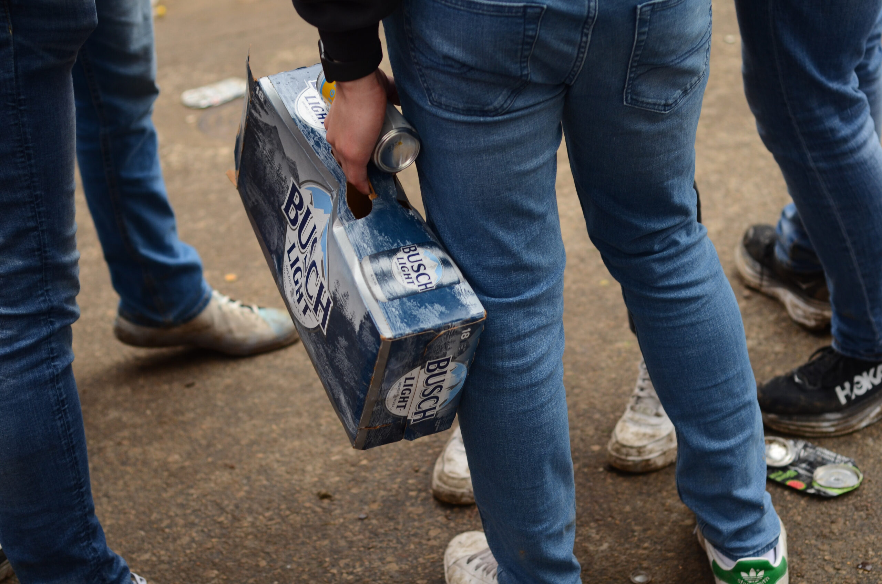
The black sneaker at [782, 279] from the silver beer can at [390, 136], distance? ~1.03 m
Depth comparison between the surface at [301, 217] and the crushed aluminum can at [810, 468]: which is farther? It's the crushed aluminum can at [810, 468].
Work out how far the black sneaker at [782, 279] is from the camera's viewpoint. Maybe 2.10 m.
